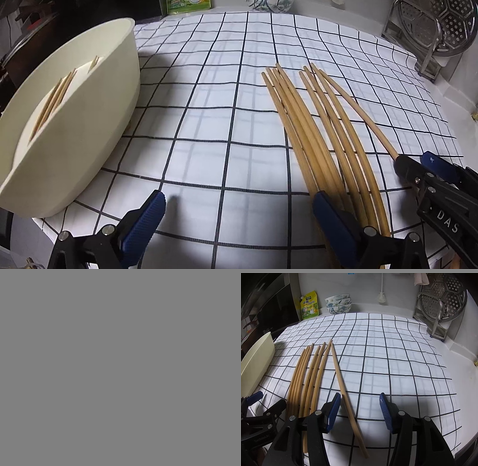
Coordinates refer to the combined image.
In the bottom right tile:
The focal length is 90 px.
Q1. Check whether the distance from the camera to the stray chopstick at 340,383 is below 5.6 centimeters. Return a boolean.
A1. False

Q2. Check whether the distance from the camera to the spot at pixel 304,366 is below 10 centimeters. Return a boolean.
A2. False

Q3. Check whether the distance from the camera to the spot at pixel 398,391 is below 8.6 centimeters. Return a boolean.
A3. False

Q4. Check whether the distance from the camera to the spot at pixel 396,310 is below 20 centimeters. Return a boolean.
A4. False

